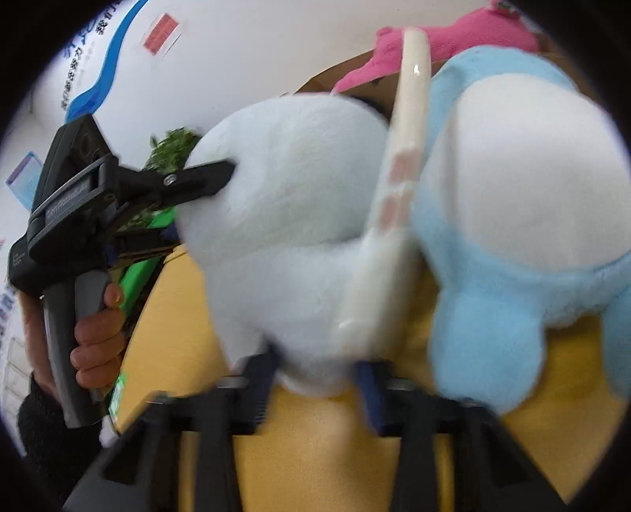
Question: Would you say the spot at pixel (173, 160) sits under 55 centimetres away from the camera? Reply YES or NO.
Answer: NO

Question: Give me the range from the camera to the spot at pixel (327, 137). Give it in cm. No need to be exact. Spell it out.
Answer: Twelve centimetres

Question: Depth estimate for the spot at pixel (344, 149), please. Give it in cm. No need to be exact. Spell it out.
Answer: Twelve centimetres

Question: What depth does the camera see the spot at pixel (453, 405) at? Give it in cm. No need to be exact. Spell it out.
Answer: Seven centimetres

